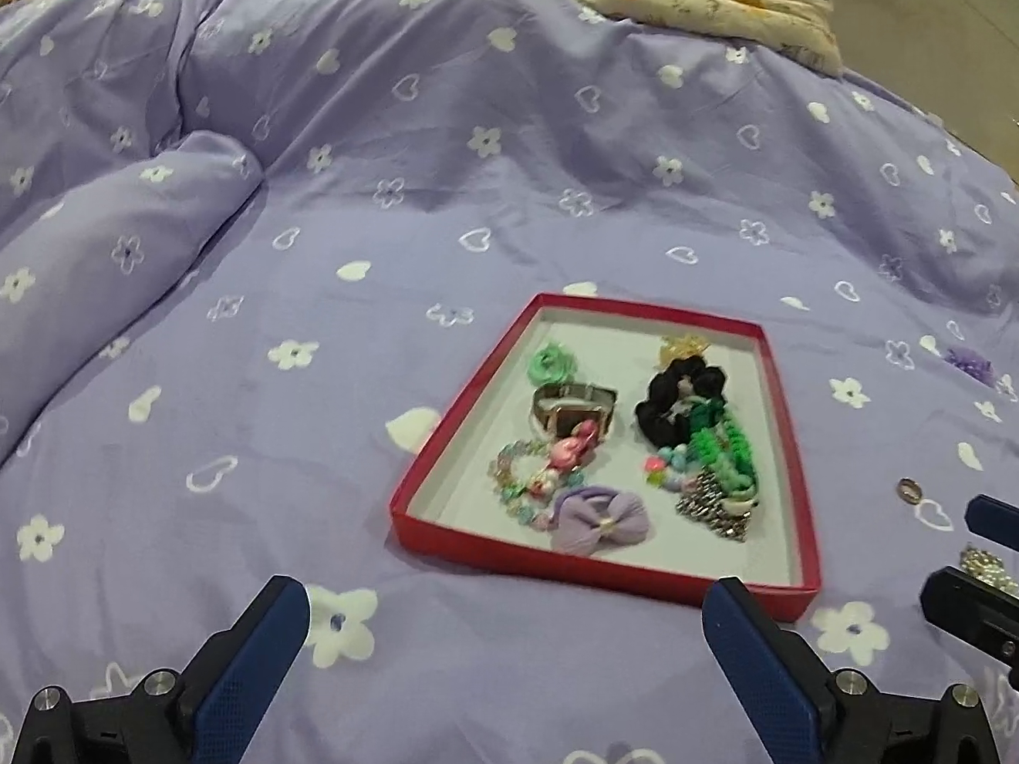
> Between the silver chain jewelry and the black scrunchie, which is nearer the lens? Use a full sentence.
Between the silver chain jewelry and the black scrunchie, the nearer to the camera turns out to be the silver chain jewelry.
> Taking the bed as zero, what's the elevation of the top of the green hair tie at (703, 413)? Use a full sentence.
The top of the green hair tie at (703, 413) is 2.2 centimeters above the bed.
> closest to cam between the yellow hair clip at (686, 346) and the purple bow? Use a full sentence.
Of the two, the yellow hair clip at (686, 346) and the purple bow, the one nearest the camera is the purple bow.
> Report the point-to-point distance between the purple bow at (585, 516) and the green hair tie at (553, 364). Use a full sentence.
The distance separating the purple bow at (585, 516) and the green hair tie at (553, 364) is roughly 16.6 centimeters.
